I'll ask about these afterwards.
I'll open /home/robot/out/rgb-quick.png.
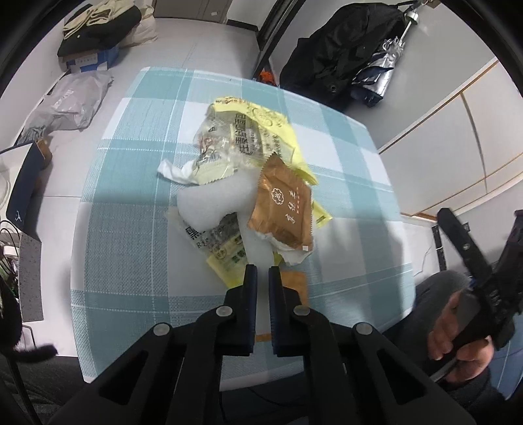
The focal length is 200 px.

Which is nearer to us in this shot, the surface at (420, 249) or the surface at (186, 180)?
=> The surface at (186, 180).
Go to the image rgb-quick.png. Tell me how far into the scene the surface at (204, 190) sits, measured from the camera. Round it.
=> 13 cm.
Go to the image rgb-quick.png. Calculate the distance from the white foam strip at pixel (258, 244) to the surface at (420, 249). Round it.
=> 150 cm.
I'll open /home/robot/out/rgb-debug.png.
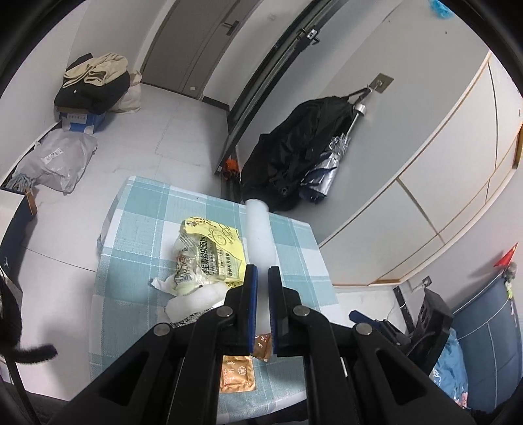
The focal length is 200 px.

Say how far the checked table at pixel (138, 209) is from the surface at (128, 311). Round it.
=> 16 cm.
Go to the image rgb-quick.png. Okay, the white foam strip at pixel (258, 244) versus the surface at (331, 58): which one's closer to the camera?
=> The white foam strip at pixel (258, 244).
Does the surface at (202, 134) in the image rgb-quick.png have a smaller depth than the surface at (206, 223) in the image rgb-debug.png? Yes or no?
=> Yes.
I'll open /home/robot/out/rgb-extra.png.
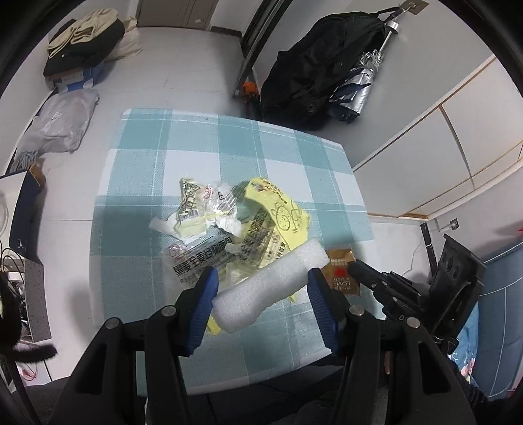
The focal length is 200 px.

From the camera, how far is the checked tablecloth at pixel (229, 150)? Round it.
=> 28 cm.
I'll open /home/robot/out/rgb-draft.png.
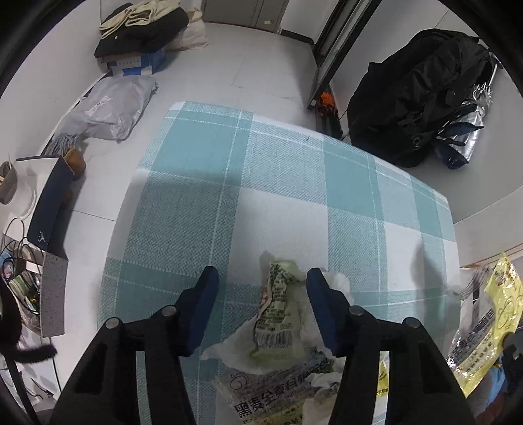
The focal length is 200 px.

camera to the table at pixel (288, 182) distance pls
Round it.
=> 16 cm.
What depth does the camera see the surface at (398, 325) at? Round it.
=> 7 cm.
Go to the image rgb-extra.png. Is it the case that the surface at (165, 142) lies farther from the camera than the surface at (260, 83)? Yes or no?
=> No.
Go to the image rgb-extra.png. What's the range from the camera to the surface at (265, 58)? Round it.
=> 89 cm.
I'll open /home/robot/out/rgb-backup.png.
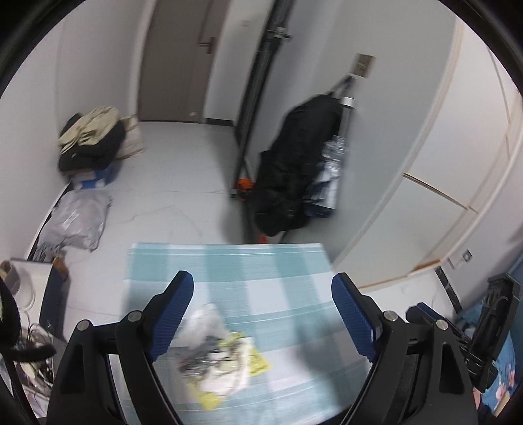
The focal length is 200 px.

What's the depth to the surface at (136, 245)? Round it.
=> 35 cm.
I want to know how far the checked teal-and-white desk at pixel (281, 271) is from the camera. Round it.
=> 41 cm.
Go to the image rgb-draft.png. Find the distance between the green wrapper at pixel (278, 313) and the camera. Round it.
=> 11 cm.
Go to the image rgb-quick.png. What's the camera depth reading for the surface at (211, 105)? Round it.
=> 19 cm.
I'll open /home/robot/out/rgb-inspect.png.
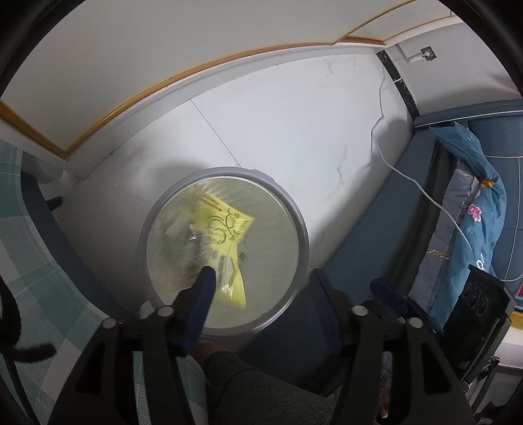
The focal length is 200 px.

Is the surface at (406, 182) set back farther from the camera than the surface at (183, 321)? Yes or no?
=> Yes.
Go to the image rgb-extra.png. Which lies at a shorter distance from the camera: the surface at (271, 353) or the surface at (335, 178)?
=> The surface at (271, 353).
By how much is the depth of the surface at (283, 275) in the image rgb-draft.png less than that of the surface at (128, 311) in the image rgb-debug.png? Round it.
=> 7 cm.
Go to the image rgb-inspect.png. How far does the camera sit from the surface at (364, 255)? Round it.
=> 45 cm.
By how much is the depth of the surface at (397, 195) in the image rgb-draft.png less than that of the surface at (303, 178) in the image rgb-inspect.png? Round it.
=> 33 cm.
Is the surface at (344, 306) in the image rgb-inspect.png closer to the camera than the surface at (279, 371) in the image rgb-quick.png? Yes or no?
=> Yes.
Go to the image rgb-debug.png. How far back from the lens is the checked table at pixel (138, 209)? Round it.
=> 28 cm.
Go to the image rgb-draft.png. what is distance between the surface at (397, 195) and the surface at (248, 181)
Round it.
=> 18 cm.
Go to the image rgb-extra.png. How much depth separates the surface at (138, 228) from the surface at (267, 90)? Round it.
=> 35 cm.
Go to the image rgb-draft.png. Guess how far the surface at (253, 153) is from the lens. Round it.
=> 16 cm.
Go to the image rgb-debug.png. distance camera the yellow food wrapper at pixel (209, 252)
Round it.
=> 28 cm.
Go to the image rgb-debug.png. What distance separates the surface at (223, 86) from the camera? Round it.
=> 192 cm.
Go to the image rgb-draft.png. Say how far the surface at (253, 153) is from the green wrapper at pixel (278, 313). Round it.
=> 12 cm.
